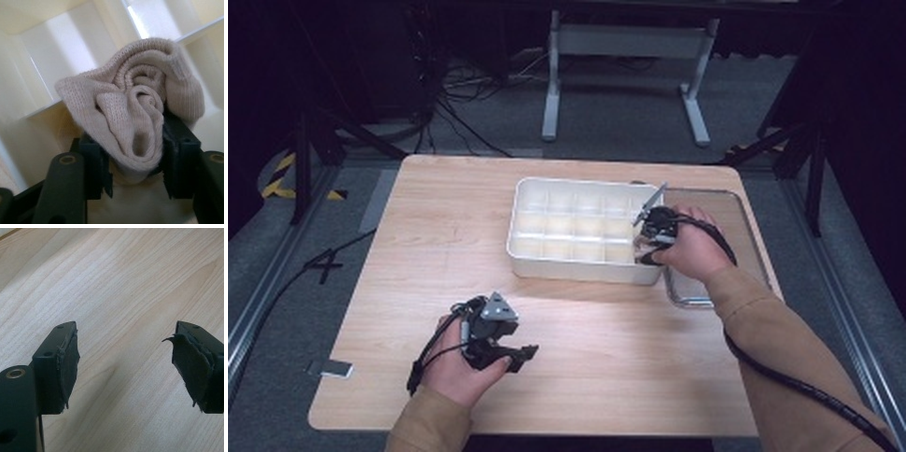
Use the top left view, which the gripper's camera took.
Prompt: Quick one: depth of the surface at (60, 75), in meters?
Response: Approximately 0.14m.

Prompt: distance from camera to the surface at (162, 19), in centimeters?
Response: Maybe 14cm.

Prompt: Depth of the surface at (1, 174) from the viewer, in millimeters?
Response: Approximately 138mm.

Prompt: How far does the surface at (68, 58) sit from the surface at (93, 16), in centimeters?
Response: I'd say 3cm.

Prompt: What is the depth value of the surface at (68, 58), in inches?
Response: That's 5in.

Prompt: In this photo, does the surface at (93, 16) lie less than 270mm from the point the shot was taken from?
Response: yes

